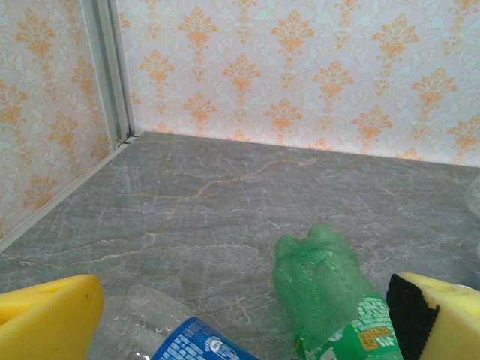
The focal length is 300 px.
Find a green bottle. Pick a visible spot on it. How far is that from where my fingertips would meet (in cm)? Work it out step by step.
Where the fingertips would meet: at (240, 289), depth ≈ 9.4 cm
Green bottle: at (337, 310), depth ≈ 15.8 cm
Forward = object depth − fingertip depth = 15.8 − 9.4 = 6.4 cm
Right of the fingertips ≈ 5.4 cm
Down from the fingertips ≈ 3.6 cm
Distance = √(forward² + right² + down²) = √(6.4² + 5.4² + 3.6²) = 9.1 cm
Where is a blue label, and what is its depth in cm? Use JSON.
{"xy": [193, 340], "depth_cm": 14.2}
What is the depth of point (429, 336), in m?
0.073
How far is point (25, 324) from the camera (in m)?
0.066
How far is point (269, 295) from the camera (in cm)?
23.2
